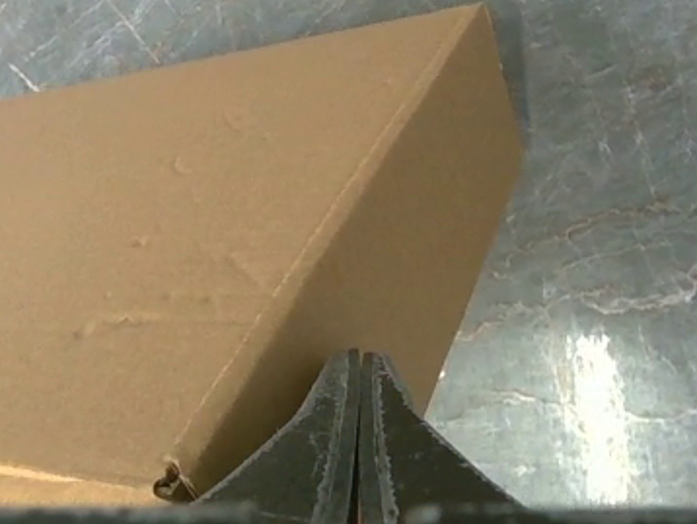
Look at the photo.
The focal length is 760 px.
Query: If you measured from the camera, how much farther would the spot at pixel [583, 258] be than the spot at pixel [365, 86]?
Result: 5.4 cm
Query: How far is the spot at pixel [546, 326] from where the picture was taken?
Result: 28.2 cm
Query: Checking: how far is the spot at pixel [110, 108] from the spot at pixel [158, 73]?
Result: 2.9 cm
Query: how far the spot at pixel [365, 86] from the spot at pixel [565, 328]
Result: 12.2 cm
Query: Tell me how far into the scene the spot at pixel [158, 73] sits, measured from the camera.
Result: 29.4 cm
Query: how about the spot at pixel [581, 388], is it farther than 40 cm from the camera
(Y/N)
Result: N
Query: So how far is the spot at pixel [581, 388] from the spot at pixel [546, 326]?
Result: 2.6 cm
Query: The spot at pixel [565, 328] is how far from the camera?
Result: 27.7 cm
